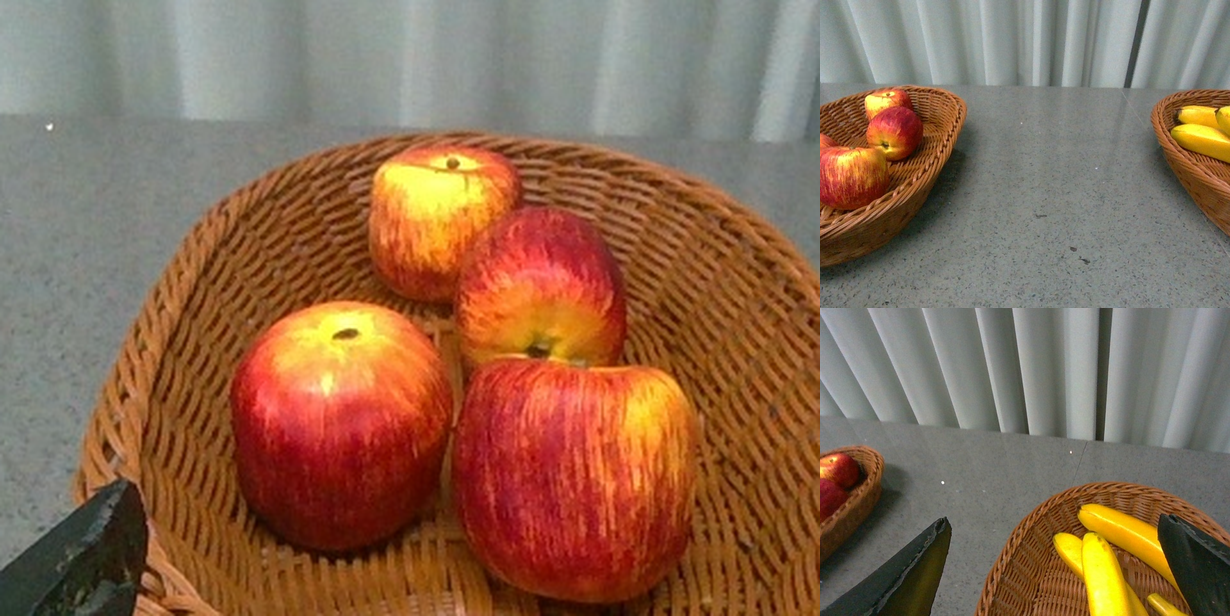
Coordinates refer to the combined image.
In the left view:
Input: Between the surface at (632,542) and the wicker basket at (773,496), what's closest to the camera? Reply in plain English.
Output: The surface at (632,542) is closer to the camera.
Input: From the camera's viewpoint, is the surface at (60,448) closer in than the surface at (333,129)?
Output: Yes.
Input: For this image, determine the depth of the surface at (770,603). Reply in plain English.
Output: 26.0 centimetres or so.
